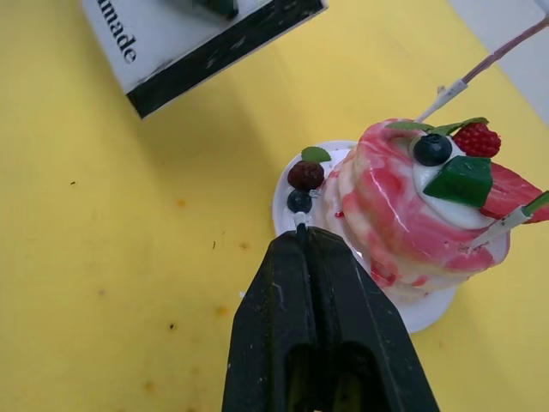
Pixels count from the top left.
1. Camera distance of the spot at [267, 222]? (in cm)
19.3
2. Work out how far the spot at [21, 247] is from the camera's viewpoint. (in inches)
5.9
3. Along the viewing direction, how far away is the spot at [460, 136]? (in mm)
145
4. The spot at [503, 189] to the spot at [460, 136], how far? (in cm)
2.8
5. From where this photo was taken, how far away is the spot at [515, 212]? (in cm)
11.7
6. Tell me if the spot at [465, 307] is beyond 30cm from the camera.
no
